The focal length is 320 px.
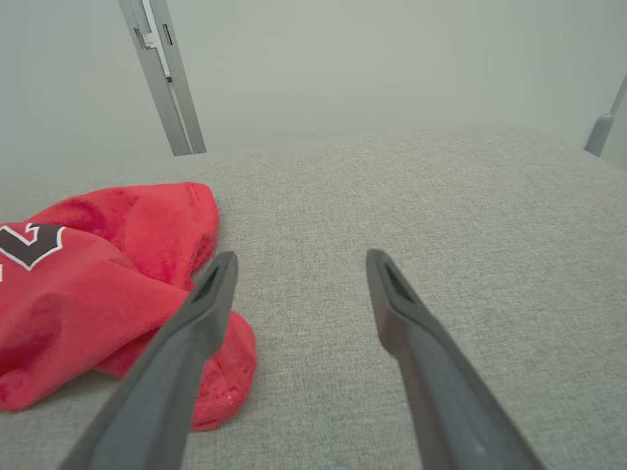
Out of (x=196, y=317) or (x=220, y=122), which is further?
(x=220, y=122)

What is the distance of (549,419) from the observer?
0.15m

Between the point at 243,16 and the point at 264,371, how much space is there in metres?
0.63

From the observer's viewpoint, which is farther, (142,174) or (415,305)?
(142,174)

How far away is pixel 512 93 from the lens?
72.7 centimetres

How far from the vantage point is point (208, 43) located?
0.59 metres

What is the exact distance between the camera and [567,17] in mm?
647

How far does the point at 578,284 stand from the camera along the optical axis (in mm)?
211

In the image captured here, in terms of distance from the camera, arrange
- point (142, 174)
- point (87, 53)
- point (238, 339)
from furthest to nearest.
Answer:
1. point (87, 53)
2. point (142, 174)
3. point (238, 339)

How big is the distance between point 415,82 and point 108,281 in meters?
0.71

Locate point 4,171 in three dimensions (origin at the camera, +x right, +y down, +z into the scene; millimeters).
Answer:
(-722, -149, 679)

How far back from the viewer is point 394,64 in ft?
2.17

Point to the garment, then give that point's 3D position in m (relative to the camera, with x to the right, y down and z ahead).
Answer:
(68, 294), at (-0.120, 0.030, 0.148)

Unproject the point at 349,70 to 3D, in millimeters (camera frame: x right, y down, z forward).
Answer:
(72, -333, 654)

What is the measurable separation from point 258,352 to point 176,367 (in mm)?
120

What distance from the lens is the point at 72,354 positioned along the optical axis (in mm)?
146

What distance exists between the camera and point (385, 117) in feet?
2.38

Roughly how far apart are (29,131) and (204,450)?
0.82m
